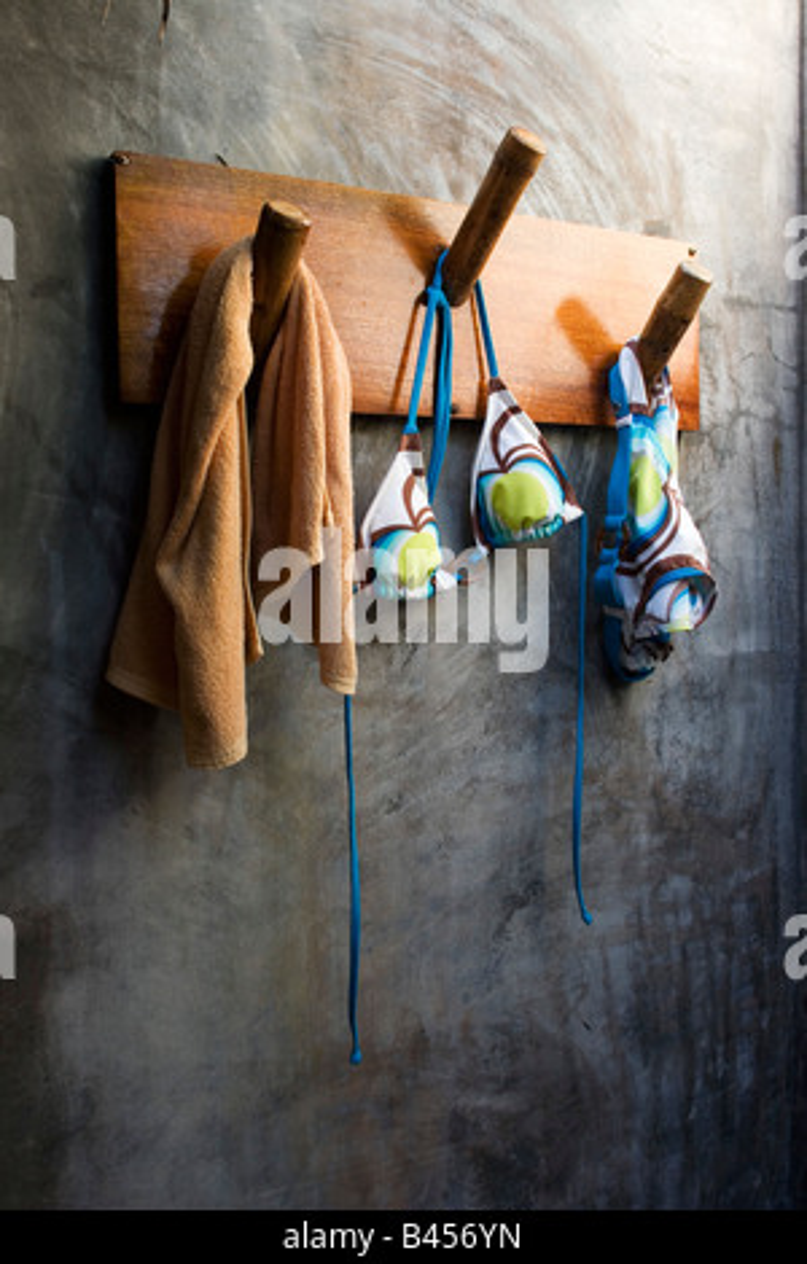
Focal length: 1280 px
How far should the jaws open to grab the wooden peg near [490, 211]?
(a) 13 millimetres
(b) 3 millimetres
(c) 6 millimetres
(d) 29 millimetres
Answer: (d)
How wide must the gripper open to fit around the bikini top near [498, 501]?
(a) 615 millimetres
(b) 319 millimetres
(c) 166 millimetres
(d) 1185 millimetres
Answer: (c)
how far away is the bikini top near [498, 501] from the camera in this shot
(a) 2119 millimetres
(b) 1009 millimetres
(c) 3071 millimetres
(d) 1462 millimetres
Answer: (b)
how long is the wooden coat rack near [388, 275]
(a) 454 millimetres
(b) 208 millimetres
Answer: (a)
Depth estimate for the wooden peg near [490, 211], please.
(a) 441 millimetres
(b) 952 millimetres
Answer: (b)
